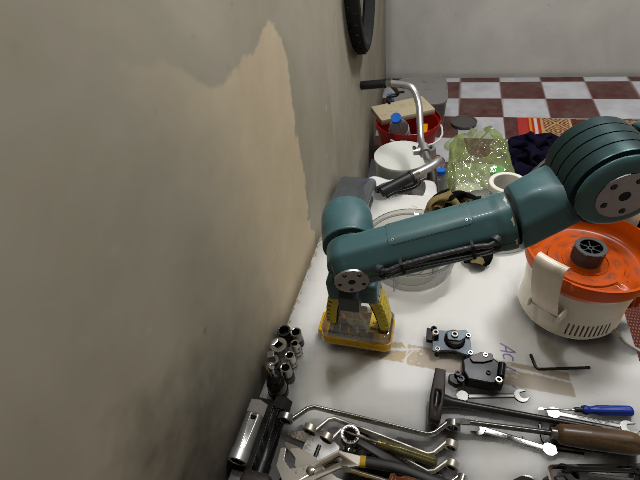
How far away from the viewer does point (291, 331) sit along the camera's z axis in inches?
29.81

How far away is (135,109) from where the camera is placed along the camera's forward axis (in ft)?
1.21

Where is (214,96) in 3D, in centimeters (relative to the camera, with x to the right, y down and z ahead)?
(-12.4, -16.8, 49.3)

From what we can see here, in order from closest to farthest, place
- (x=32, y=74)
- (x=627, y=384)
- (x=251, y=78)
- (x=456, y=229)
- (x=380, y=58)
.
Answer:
1. (x=32, y=74)
2. (x=456, y=229)
3. (x=251, y=78)
4. (x=627, y=384)
5. (x=380, y=58)

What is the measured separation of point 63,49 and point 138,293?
0.21m

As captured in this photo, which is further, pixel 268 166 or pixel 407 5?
pixel 407 5

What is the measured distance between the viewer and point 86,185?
1.070 ft

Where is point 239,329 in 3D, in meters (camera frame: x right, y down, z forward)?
(-0.119, 0.132, 0.618)

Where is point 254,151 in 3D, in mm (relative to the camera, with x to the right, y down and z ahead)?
(-95, -129, 611)

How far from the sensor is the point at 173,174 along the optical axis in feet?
1.41

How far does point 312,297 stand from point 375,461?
0.35 meters

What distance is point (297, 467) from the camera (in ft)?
1.97

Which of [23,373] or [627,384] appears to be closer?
[23,373]

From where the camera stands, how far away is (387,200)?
106.6cm

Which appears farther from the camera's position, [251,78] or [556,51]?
[556,51]

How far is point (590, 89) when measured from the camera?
221.1 cm

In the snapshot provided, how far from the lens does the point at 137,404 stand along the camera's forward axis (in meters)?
0.41

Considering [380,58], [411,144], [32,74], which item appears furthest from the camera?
[380,58]

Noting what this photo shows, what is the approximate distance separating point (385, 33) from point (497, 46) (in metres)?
0.63

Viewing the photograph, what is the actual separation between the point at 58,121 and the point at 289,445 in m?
0.54

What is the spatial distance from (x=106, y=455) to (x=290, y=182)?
0.51 meters

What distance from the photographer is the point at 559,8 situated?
214.3cm

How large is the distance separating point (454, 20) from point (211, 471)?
246.4 centimetres
